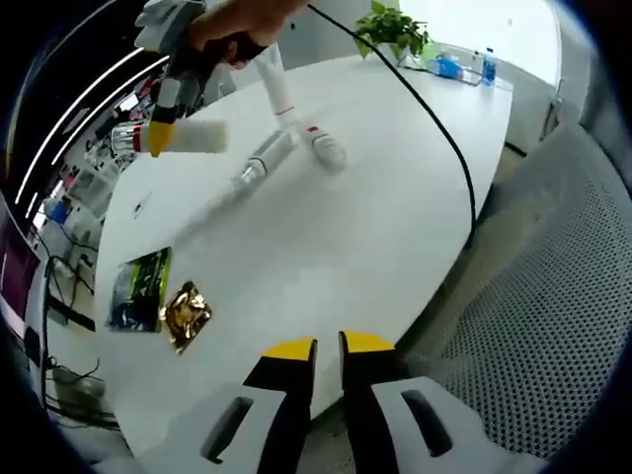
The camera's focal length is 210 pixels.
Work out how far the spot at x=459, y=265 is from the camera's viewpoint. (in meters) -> It's about 0.162 m away.
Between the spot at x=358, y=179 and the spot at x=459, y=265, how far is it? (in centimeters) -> I'd say 14.9 cm.
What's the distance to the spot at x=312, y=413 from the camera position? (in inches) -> That's 4.4 in.
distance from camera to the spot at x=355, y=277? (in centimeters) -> That's 17.1 cm.
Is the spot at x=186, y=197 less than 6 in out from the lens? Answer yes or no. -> no
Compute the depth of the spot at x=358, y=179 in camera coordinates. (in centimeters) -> 24.1 cm, roughly.
